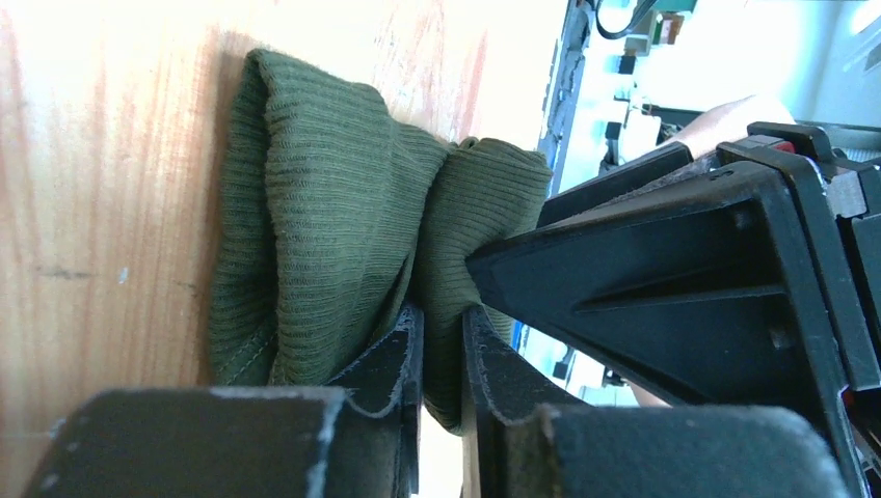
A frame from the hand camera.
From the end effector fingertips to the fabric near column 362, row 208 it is 6.7 cm.
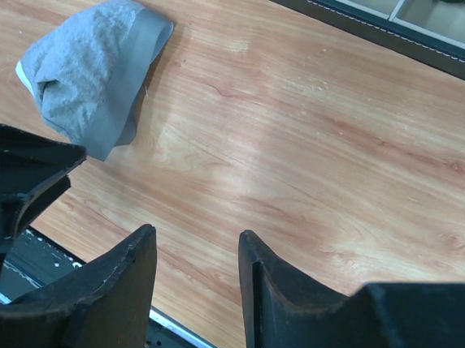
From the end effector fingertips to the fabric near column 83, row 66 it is 29.2 cm.
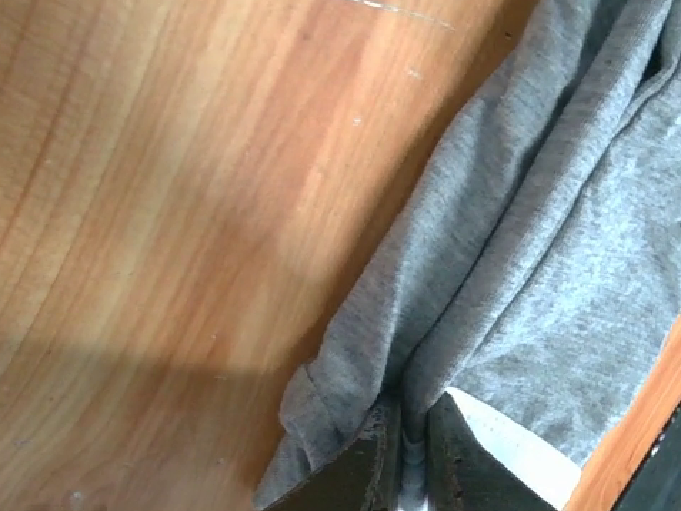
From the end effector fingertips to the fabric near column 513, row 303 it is 3.4 cm.
